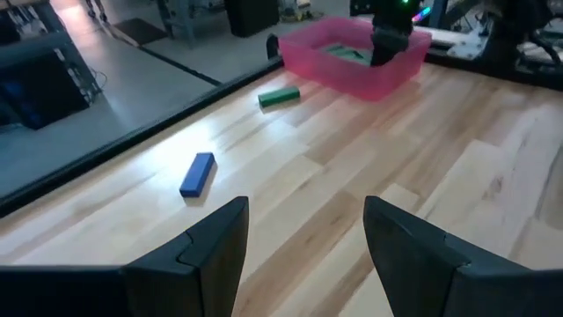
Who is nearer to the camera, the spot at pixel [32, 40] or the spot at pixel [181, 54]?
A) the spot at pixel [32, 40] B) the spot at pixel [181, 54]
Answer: A
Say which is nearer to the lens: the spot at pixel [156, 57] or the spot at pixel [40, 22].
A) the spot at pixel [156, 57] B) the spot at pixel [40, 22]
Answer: B
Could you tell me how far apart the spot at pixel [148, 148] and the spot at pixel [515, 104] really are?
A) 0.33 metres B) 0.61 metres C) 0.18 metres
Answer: B
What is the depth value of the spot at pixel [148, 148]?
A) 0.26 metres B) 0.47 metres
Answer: B
